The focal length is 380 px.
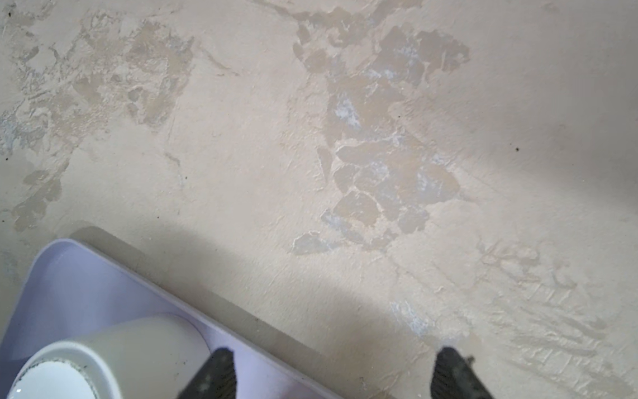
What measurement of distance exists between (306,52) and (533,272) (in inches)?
7.99

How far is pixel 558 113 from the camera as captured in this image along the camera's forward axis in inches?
8.62

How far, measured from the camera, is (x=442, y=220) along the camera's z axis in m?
0.23

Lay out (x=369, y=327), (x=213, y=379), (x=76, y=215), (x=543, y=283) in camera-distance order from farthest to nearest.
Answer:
(x=76, y=215)
(x=369, y=327)
(x=543, y=283)
(x=213, y=379)

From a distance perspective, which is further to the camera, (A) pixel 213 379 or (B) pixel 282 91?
(B) pixel 282 91

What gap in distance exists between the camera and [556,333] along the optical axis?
8.30 inches

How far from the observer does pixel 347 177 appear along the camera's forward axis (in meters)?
0.26

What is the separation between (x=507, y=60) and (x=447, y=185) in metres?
0.09

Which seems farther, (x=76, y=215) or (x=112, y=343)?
(x=76, y=215)

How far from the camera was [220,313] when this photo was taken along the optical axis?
277 millimetres

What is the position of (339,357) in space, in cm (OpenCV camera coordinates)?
(1.3, 9.1, 24.7)

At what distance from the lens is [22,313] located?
1.053 feet

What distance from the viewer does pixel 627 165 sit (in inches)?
8.10

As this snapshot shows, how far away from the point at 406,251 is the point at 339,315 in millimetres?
58

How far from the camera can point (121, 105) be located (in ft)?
1.07

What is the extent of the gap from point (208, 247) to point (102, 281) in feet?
0.30

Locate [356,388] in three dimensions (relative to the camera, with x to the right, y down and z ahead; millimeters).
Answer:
(24, 106, 242)

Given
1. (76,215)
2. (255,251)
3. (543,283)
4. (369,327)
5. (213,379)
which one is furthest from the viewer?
(76,215)

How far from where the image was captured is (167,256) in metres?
0.29

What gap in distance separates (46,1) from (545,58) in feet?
1.49

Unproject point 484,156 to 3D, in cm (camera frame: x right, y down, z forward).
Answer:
(10.3, -2.6, 23.0)

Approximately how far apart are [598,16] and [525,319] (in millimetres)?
177

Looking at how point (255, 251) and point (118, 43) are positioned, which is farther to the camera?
point (118, 43)
